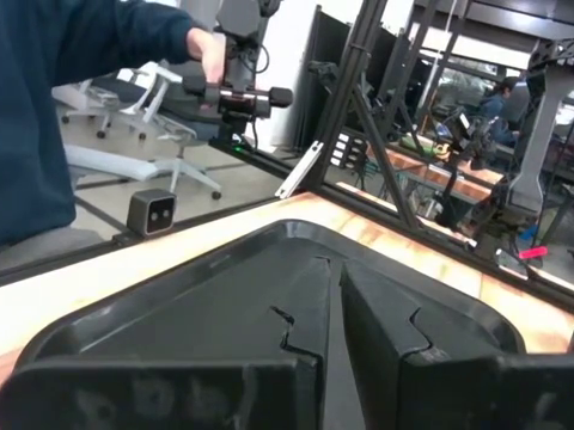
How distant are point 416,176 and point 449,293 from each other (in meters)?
1.367

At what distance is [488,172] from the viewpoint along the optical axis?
1.895 metres

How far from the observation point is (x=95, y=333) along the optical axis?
31.6 centimetres

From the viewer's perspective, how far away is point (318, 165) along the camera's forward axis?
2.750ft

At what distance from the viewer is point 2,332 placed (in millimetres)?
307

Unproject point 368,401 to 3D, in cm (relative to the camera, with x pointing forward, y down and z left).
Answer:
(7.9, 3.8, -1.7)

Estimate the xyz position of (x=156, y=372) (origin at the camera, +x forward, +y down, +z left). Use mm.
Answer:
(35, 14, 12)

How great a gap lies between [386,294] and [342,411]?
0.927 ft

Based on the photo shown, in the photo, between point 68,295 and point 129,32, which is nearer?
point 68,295

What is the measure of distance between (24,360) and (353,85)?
697 mm

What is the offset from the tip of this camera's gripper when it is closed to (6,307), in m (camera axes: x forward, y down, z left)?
(0.221, 0.058, 0.246)

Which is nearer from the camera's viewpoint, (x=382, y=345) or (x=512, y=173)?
(x=382, y=345)

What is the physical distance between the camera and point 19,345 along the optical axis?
0.297 meters

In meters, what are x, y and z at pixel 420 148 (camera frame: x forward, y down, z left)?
(1.984, -0.345, -0.696)

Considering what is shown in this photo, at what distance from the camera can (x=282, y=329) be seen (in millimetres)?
66

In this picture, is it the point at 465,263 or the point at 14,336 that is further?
the point at 465,263

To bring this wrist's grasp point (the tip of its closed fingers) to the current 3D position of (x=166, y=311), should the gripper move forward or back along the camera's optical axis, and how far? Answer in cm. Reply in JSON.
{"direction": "forward", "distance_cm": 26.3}

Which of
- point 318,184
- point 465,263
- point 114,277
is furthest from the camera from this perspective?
point 318,184

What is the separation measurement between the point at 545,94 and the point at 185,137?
8.028 ft

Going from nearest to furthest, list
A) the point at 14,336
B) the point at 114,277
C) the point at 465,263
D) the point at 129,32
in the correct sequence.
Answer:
1. the point at 14,336
2. the point at 114,277
3. the point at 129,32
4. the point at 465,263

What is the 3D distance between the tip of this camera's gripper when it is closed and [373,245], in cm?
57.2

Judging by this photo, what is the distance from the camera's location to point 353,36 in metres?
0.758

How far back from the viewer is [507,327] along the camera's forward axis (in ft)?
1.560

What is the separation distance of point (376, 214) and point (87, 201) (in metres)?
2.283

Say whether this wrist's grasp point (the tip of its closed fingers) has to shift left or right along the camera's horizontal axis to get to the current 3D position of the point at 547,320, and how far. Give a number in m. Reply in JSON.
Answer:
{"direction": "right", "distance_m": 0.392}

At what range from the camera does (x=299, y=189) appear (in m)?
0.835

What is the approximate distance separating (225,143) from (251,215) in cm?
38.9
